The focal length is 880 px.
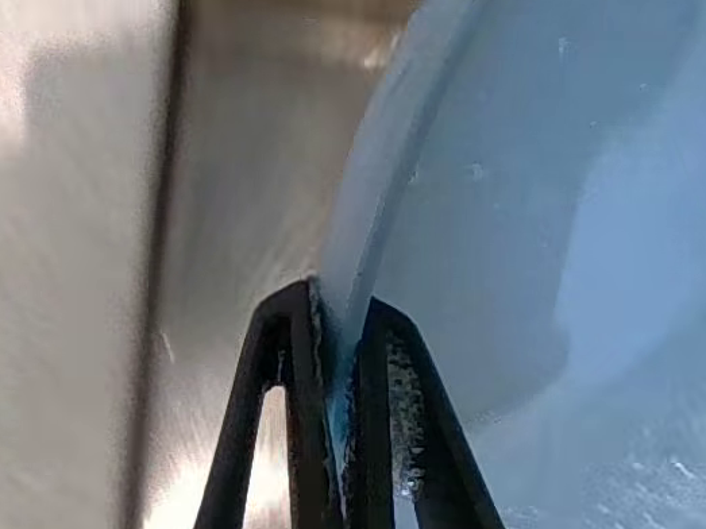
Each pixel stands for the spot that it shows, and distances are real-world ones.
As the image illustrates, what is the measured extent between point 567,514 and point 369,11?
0.151 metres

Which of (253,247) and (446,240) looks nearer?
(446,240)

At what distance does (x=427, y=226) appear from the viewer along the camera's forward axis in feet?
0.549

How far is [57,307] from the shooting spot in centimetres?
21.8

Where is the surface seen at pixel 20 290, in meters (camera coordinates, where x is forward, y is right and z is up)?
(0.216, -0.085, -0.006)

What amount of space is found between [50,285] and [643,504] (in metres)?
0.155

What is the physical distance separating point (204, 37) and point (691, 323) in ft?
0.481

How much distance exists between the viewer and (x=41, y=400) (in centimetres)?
21.4

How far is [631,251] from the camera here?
0.669 ft

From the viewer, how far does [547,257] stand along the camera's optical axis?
190 millimetres

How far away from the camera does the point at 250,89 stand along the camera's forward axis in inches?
9.85

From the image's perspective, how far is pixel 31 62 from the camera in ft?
0.729

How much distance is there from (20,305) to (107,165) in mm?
43

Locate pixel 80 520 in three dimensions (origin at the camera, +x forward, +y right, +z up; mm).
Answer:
(214, -70, -66)

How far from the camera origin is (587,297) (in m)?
0.199

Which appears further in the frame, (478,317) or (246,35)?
(246,35)

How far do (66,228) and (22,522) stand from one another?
76 mm

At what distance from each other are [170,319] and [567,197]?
0.347ft

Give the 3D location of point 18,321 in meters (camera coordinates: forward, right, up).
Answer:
(0.215, -0.085, -0.014)

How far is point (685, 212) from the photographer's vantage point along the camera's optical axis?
0.211 metres

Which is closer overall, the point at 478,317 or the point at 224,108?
the point at 478,317
